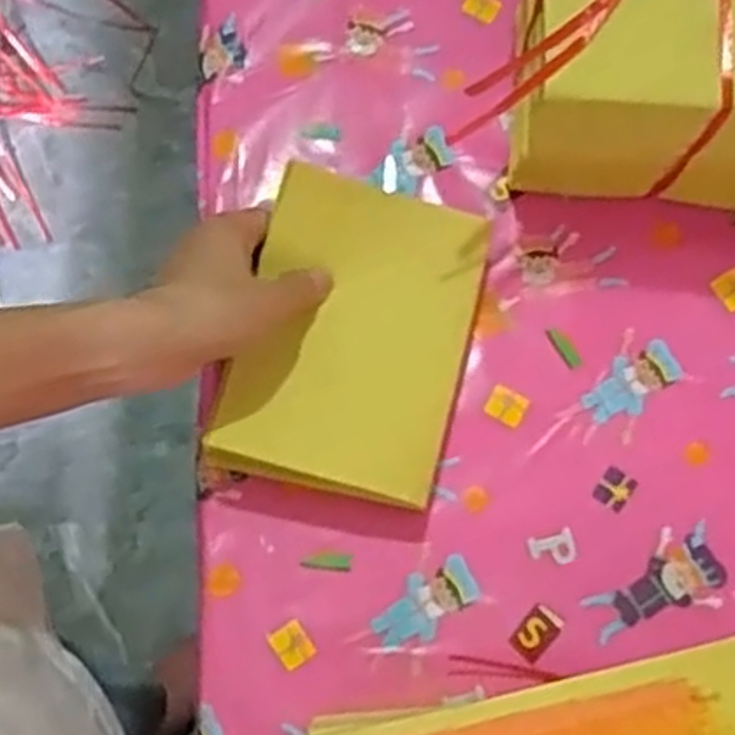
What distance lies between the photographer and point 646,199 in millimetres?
618

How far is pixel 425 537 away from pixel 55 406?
216mm

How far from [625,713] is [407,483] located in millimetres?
147

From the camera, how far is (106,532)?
4.267ft

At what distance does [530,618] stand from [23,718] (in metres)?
0.254

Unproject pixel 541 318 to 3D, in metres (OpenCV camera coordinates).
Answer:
(0.097, -0.028, 0.607)

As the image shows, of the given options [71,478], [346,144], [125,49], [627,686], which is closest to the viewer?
[627,686]

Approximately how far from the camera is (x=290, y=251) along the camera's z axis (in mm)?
564

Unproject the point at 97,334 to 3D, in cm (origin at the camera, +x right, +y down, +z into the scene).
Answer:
(-11.3, -1.4, 45.3)

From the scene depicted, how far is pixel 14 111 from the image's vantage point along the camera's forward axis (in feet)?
4.656

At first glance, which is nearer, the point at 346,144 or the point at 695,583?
the point at 695,583

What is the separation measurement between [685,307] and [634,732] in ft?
0.811

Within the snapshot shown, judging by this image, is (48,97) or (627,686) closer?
(627,686)

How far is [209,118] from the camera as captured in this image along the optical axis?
2.102 ft

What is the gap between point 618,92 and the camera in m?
0.498

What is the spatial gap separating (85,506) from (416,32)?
85.4 centimetres

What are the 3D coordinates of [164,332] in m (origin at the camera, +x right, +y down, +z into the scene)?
(-0.088, -0.015, 0.468)

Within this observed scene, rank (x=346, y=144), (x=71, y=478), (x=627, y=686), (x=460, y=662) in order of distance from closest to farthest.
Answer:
1. (x=627, y=686)
2. (x=460, y=662)
3. (x=346, y=144)
4. (x=71, y=478)

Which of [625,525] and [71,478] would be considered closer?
[625,525]

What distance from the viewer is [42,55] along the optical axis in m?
1.470

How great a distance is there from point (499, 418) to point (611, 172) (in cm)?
14.5

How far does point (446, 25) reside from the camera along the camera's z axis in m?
0.650

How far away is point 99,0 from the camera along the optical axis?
1.472m
